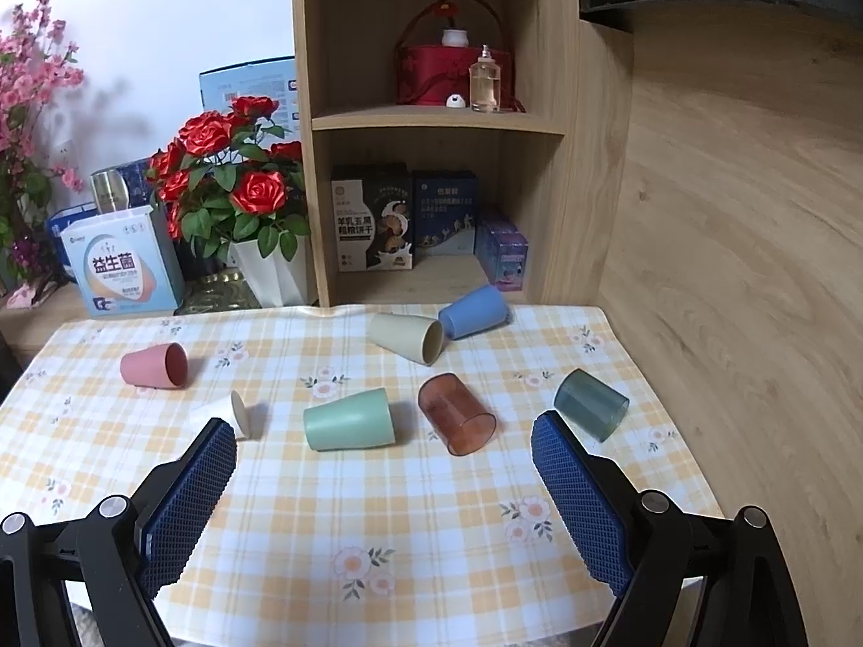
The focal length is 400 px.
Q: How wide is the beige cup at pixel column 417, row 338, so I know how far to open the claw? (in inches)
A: I'd estimate 2.5 inches.
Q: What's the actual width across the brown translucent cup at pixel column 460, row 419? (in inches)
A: I'd say 2.5 inches.
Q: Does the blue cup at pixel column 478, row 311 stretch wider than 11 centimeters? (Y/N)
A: N
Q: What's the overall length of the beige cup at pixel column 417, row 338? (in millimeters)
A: Estimated 122 millimeters.
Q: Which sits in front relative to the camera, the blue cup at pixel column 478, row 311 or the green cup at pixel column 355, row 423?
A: The green cup sits closer.
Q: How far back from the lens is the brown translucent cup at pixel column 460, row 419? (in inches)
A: The camera is 17.6 inches from the brown translucent cup at pixel column 460, row 419.
